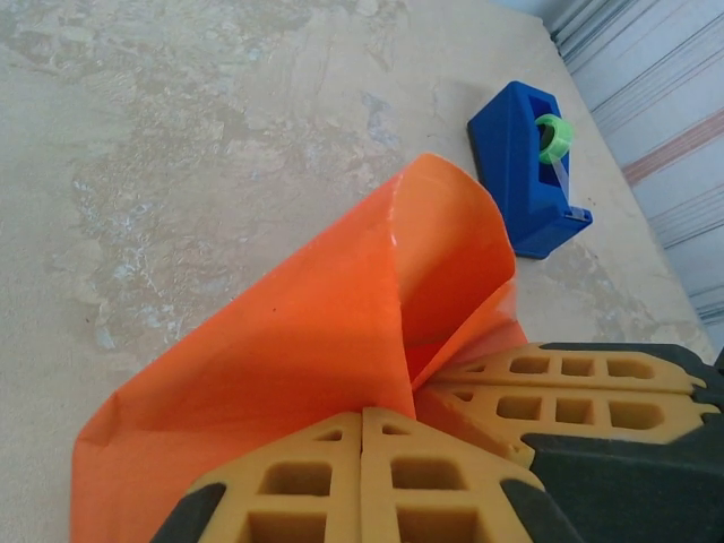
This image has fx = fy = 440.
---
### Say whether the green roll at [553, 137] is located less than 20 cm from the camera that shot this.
Nope

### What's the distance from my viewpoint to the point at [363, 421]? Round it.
Around 8 cm

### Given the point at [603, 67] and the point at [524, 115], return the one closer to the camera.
The point at [524, 115]

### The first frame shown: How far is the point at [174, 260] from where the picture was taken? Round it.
Around 26 cm

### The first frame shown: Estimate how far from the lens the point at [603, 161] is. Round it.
Around 57 cm

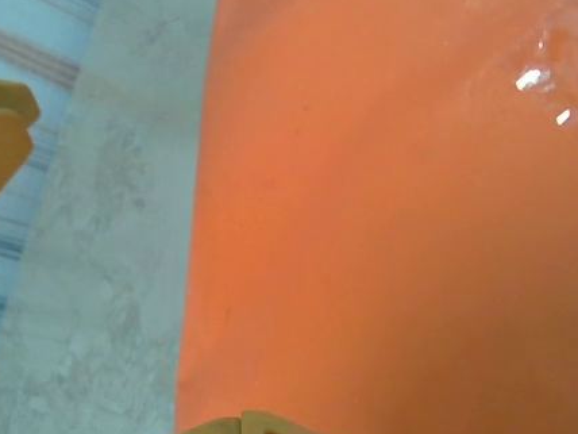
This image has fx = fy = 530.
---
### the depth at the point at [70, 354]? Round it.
Around 41 cm

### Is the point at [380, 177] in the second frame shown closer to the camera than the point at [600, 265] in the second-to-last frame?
Yep

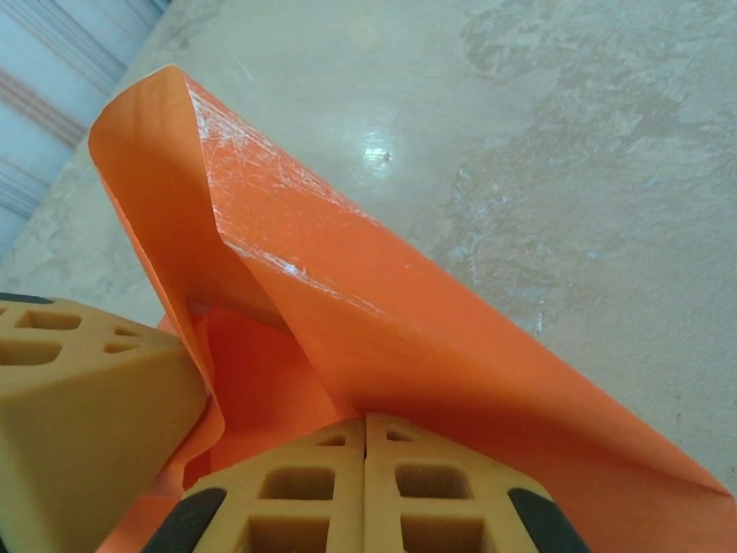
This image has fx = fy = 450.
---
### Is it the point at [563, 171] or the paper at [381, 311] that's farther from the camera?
The point at [563, 171]

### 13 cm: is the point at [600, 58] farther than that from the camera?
Yep

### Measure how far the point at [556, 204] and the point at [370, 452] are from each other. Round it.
Around 23 cm

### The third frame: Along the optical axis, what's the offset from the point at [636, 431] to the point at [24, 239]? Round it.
Around 42 cm

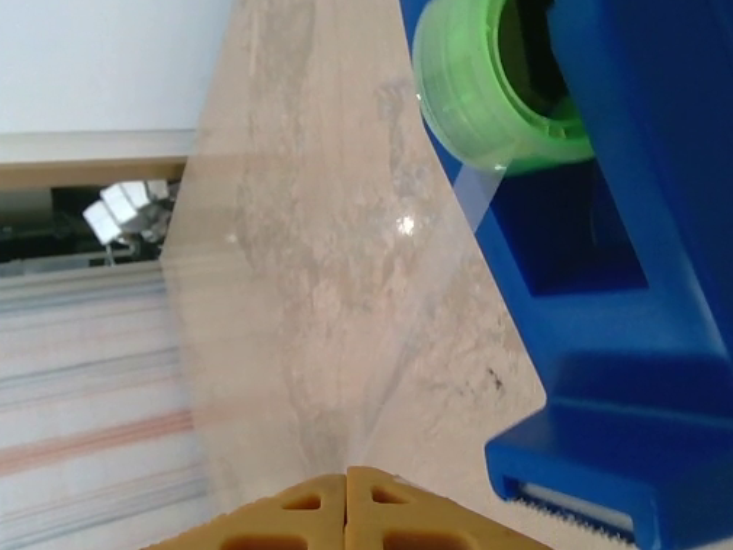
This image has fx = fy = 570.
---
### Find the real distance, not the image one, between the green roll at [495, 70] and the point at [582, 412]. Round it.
Around 8 cm

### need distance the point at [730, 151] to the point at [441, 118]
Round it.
Around 5 cm

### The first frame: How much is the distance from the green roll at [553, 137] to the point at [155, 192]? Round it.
Around 33 cm

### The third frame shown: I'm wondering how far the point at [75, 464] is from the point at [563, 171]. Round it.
Around 27 cm

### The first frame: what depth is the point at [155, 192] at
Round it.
Around 27 cm

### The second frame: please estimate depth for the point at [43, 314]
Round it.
Around 48 cm

